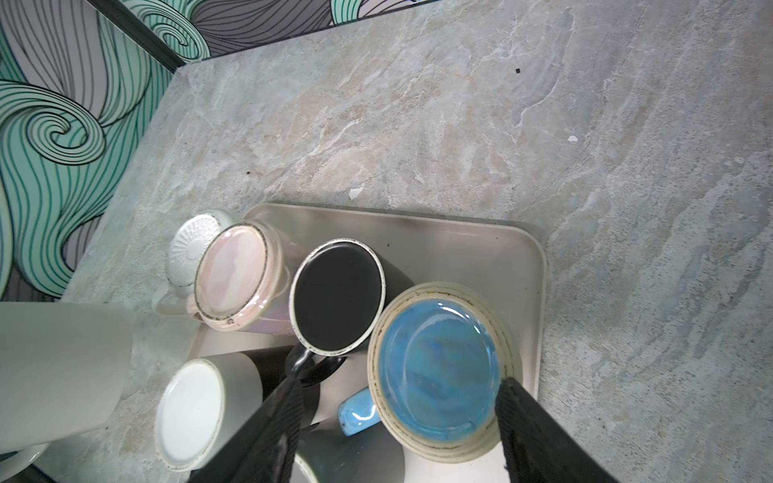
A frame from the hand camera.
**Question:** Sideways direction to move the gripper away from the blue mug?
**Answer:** Left

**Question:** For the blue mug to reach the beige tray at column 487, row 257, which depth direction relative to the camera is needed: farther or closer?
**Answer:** Farther

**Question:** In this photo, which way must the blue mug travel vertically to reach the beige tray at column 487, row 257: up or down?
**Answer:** Up

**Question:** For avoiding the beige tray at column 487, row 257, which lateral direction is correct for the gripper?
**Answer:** Left

